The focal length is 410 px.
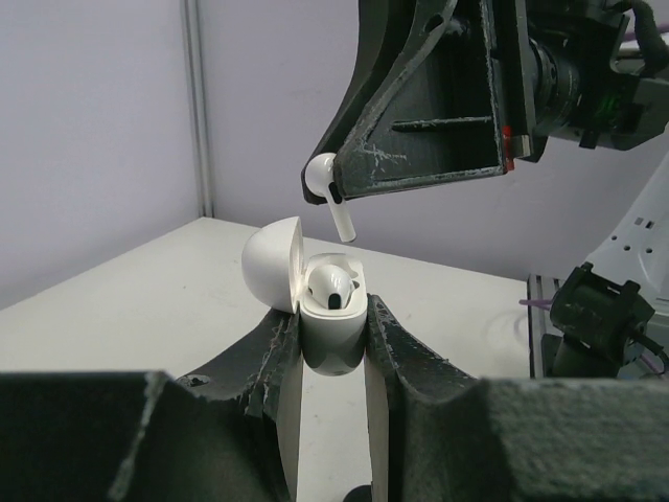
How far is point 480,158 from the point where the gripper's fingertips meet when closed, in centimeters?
9.0

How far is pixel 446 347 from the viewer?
54.9cm

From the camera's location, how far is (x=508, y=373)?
50.5 cm

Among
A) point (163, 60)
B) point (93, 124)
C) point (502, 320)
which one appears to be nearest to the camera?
point (502, 320)

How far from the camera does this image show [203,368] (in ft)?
0.272

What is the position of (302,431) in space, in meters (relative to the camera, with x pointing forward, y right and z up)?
(0.411, -0.033, -0.178)

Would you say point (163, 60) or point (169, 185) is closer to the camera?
point (163, 60)

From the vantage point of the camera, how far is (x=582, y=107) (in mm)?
257

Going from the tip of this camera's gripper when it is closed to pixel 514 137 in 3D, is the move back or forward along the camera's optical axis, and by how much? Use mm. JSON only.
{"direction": "forward", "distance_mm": 31}

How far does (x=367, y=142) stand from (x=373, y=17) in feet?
0.280

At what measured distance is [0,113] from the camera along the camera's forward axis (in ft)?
1.803

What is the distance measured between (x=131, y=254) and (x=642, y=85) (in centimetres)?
76.8

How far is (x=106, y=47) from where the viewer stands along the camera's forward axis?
67.1cm

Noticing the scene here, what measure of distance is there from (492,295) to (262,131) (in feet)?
1.835

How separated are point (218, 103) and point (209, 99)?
2.4 centimetres

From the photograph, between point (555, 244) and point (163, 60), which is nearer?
point (555, 244)

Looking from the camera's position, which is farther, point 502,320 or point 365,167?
point 502,320

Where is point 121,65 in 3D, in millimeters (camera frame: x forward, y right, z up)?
(704, -370, 329)

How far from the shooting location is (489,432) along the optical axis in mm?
33

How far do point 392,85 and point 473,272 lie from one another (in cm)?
65.0

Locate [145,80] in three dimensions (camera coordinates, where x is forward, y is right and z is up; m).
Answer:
(0.757, -0.353, 0.326)

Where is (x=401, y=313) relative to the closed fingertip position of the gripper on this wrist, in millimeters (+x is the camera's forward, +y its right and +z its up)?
(468, 101, -69)

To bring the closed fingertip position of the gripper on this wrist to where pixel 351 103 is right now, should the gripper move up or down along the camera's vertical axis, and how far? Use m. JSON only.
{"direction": "up", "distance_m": 0.081}

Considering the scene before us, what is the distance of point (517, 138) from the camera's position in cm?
18.0

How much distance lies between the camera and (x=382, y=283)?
2.295 feet

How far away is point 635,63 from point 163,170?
80.1 cm

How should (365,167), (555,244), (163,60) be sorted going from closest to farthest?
(365,167)
(555,244)
(163,60)
